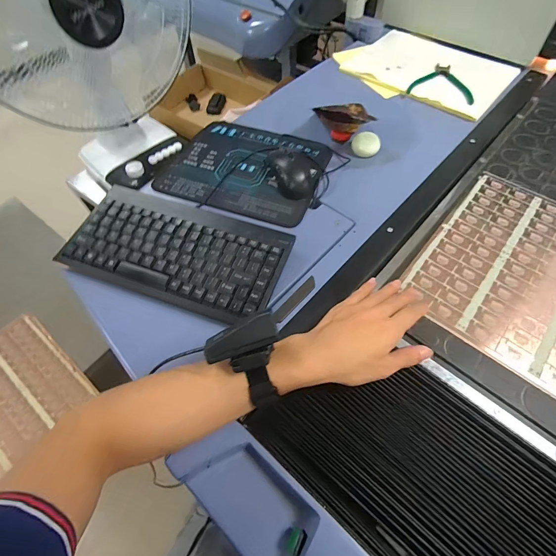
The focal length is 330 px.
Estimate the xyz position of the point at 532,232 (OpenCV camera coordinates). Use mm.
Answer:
(366, -65, 469)

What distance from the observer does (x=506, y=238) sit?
0.464 m

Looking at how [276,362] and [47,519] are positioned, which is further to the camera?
[276,362]

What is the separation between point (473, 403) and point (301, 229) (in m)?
0.296

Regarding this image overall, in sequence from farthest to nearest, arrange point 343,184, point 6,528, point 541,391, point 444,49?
1. point 444,49
2. point 343,184
3. point 541,391
4. point 6,528

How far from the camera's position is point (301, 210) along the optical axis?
19.74 inches

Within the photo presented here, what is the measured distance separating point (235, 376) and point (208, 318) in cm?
11.2

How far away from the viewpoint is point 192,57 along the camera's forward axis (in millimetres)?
1222

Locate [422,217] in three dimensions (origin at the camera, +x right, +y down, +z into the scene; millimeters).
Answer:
(215, -90, 487)

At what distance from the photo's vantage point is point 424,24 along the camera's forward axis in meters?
0.822

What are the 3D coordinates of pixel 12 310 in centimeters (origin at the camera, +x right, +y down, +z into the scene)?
(-73.6, 9.0, 90.6)

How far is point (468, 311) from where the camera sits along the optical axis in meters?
0.405

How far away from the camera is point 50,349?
675 millimetres

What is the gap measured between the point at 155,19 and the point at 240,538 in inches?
37.01

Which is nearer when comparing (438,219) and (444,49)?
(438,219)

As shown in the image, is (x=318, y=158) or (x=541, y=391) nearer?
(x=541, y=391)

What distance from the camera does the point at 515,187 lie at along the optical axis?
516 millimetres

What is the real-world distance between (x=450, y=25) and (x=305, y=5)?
25.95 inches

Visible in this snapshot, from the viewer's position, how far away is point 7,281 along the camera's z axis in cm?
107.2

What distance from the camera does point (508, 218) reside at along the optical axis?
48.2cm

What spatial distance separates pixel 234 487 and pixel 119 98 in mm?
862

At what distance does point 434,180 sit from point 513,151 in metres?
0.169

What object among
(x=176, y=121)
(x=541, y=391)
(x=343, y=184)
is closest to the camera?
(x=541, y=391)
